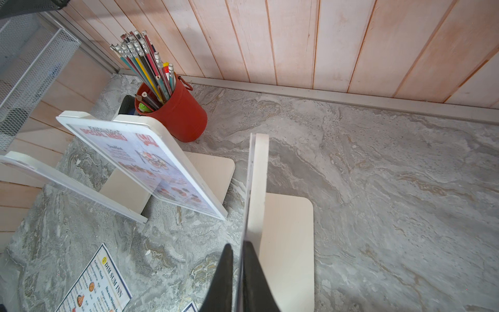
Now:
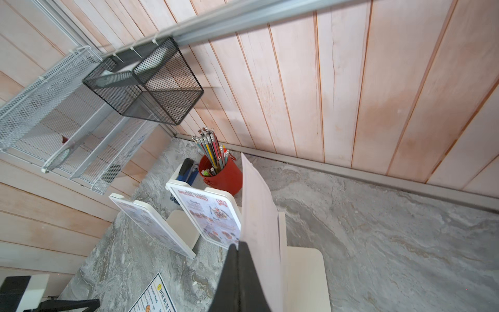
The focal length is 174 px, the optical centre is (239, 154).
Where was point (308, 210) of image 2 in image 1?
[291, 151]
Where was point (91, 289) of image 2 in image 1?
[22, 270]
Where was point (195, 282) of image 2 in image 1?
[148, 251]
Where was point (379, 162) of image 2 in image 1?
[388, 78]
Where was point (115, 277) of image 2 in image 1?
[49, 253]
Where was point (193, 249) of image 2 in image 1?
[143, 212]
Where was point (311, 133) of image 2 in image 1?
[298, 38]
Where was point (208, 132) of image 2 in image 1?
[136, 37]
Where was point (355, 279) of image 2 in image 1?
[350, 230]
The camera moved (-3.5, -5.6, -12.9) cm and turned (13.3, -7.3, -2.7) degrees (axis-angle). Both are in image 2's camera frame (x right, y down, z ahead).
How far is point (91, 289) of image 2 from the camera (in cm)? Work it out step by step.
Same point in image 1: (22, 270)
Lens distortion: small, but non-square pixels can throw off triangulation
Depth ≈ 58.1 cm
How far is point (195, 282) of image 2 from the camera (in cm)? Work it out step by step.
Same point in image 1: (148, 251)
Lens distortion: small, but non-square pixels can throw off triangulation
Depth ≈ 45.0 cm
